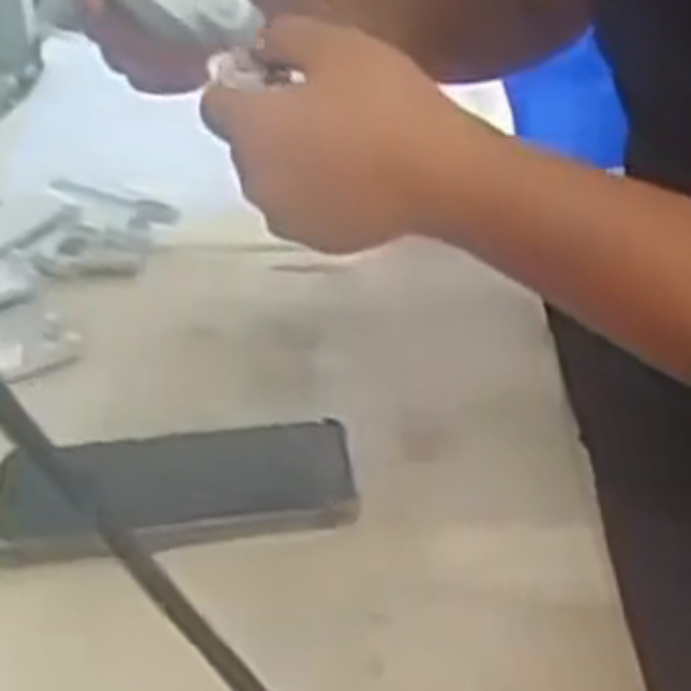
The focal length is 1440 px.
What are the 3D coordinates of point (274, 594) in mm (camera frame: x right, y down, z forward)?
(-29, 102, 599)

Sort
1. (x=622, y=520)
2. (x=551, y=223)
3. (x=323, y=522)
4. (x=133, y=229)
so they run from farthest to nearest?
(x=133, y=229) → (x=622, y=520) → (x=323, y=522) → (x=551, y=223)

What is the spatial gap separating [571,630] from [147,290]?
385 mm

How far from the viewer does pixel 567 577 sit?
2.004ft

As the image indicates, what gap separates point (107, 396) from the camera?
0.785 m

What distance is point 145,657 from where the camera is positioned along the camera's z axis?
22.02 inches

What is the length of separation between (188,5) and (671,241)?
25.9 cm

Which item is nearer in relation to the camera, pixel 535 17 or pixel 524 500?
pixel 524 500

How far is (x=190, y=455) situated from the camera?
0.687 meters

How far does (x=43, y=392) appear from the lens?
0.788 meters

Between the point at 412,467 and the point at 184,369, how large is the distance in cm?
15.5

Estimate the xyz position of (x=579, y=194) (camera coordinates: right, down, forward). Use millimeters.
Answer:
(96, -62, 586)

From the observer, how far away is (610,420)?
70.9 centimetres

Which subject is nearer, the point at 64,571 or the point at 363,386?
the point at 64,571

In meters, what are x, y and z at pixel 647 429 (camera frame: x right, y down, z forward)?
(0.150, 0.042, 0.712)

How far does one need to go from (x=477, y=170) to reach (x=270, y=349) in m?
0.225

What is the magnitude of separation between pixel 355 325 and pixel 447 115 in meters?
0.224

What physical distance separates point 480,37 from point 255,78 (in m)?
0.305

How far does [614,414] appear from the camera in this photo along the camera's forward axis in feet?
2.319

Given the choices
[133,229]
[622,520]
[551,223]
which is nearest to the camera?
[551,223]

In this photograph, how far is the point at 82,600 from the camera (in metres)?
0.601

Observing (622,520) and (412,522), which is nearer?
(412,522)

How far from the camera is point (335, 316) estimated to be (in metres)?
0.809
